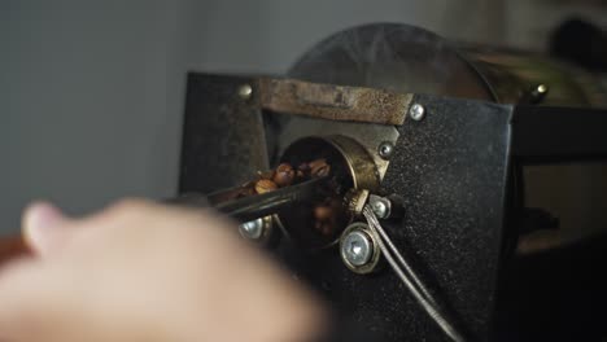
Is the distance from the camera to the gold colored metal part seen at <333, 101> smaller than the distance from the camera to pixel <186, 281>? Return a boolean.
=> False
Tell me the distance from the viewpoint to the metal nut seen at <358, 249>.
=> 603 mm.
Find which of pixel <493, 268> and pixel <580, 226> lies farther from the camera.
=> Pixel <580, 226>.
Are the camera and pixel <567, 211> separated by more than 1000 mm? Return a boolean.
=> False
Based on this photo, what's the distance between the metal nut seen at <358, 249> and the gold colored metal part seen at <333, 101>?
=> 104 mm.
